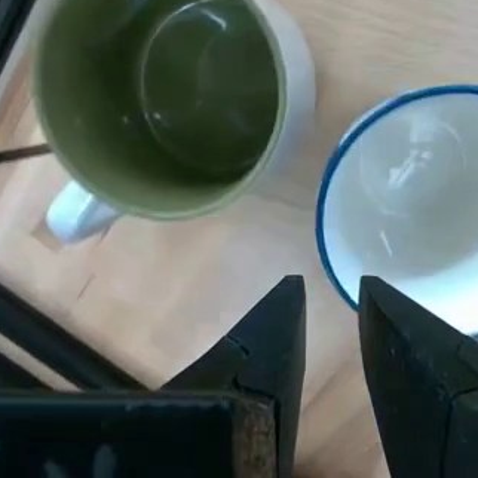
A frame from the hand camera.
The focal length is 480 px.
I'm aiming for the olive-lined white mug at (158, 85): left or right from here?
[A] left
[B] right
A
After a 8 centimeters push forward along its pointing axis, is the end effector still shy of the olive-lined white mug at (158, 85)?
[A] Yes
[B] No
A
